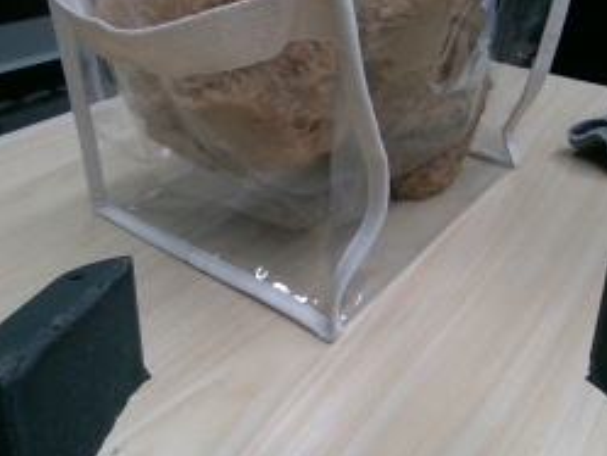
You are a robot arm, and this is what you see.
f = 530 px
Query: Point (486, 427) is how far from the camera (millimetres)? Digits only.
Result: 230
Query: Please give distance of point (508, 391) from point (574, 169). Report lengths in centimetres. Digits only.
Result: 24.5
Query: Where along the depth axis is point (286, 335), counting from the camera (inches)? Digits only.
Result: 10.9
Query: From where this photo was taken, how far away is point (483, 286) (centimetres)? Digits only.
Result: 30.6
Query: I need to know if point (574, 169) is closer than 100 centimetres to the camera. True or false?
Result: True
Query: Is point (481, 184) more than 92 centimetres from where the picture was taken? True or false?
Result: False
